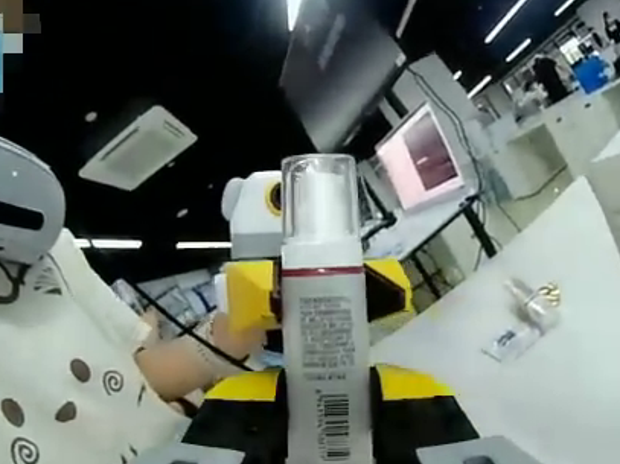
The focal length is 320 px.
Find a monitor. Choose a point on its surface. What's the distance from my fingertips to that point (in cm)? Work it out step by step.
Where the fingertips would meet: pixel (358, 357), depth ~ 12.8 cm
Monitor: pixel (416, 157), depth ~ 82.3 cm
Forward = object depth - fingertip depth = 82.3 - 12.8 = 69.5 cm
Right of the fingertips ~ 21.4 cm
Down from the fingertips ~ -23.8 cm
Straight-line distance = sqrt(forward**2 + right**2 + down**2) = sqrt(69.5**2 + 21.4**2 + (-23.8)**2) = 76.5 cm
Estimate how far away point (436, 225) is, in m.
0.66
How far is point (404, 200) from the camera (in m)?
0.97
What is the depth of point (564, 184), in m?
2.70
